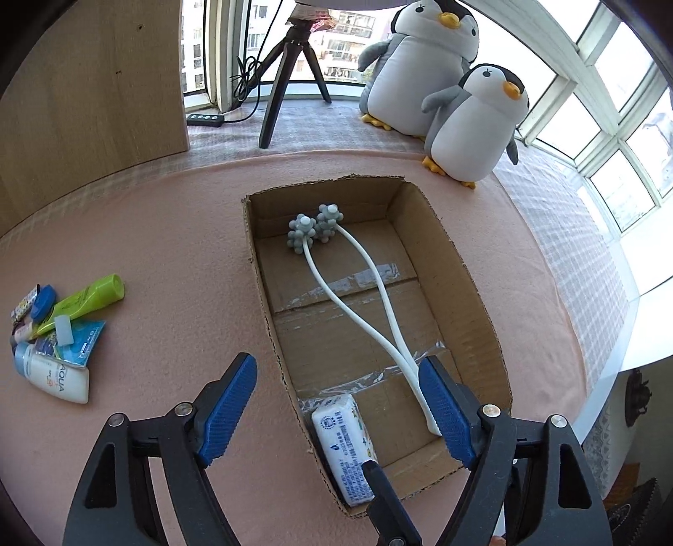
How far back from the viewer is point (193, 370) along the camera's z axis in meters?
0.190

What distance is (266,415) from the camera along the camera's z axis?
0.622 feet

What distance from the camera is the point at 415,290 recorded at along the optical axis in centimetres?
26.3

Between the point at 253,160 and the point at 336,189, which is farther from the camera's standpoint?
the point at 253,160

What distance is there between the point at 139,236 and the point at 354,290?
24.6cm

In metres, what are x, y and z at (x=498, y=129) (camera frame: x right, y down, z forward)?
(0.225, -0.219, 0.262)

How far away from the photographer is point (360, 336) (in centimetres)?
23.3

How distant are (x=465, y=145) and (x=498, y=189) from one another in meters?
0.167

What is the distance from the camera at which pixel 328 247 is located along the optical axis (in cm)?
26.0

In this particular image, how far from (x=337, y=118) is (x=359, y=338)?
1.199 feet

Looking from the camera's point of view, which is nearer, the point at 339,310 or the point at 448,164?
the point at 339,310

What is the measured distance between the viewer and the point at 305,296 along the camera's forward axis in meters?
0.234

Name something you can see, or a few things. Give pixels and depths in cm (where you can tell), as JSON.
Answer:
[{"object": "open cardboard box", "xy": [471, 290], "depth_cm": 20.9}, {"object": "white bottle", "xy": [52, 375]}, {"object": "green tube", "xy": [89, 296]}, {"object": "white tissue pack", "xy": [342, 446]}, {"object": "wooden panel", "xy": [92, 84]}]

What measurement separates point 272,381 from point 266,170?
244mm

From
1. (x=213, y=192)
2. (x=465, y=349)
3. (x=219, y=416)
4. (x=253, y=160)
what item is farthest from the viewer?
(x=253, y=160)

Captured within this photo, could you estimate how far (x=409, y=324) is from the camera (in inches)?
9.76

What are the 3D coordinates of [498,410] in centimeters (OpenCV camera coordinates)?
(5.5, 4.3, 6.9)

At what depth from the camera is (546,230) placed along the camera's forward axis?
0.409m
